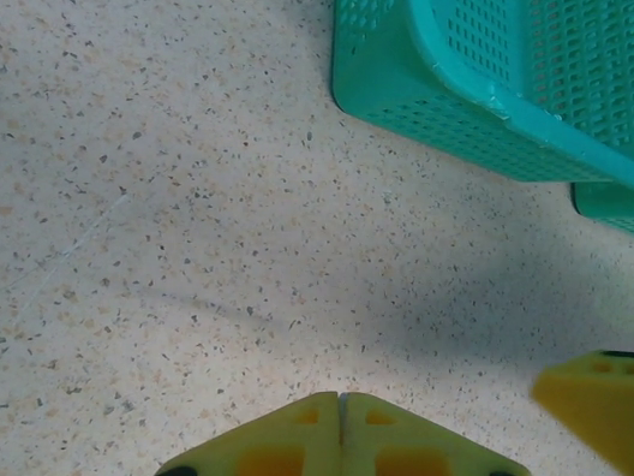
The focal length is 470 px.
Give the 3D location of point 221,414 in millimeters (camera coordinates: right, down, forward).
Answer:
(-44, 81, 214)

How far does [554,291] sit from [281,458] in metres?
0.37

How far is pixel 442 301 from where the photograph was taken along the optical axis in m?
0.30

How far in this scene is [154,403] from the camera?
199 mm

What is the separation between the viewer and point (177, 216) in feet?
0.72

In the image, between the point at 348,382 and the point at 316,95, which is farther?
the point at 316,95

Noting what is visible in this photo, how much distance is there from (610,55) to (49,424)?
0.43m

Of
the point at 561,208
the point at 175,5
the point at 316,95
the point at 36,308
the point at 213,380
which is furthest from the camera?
the point at 561,208

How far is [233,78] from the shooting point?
248mm

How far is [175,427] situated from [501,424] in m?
0.23

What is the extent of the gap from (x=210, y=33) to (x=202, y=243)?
0.11 m

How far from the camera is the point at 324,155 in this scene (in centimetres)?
27.2

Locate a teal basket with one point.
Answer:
[516, 67]

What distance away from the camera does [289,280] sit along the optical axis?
0.24 metres

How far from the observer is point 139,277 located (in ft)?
0.67

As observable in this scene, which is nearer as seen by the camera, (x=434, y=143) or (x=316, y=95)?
(x=316, y=95)

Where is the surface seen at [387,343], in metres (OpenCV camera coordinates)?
(0.042, 0.062, 0.274)

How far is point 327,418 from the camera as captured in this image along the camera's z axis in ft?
0.25
